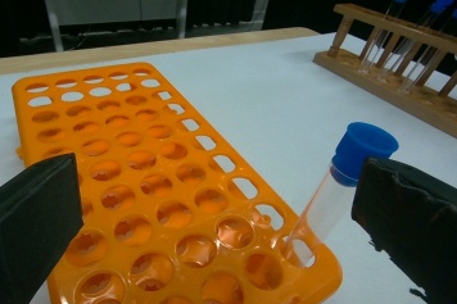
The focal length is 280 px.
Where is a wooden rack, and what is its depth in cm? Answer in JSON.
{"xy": [426, 103], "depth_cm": 34.8}
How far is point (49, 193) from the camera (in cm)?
7.1
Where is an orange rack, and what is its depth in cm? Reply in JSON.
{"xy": [175, 246], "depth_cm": 13.1}
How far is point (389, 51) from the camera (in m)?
0.40
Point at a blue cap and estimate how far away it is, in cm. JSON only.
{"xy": [366, 141], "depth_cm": 9.1}
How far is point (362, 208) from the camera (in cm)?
8.1
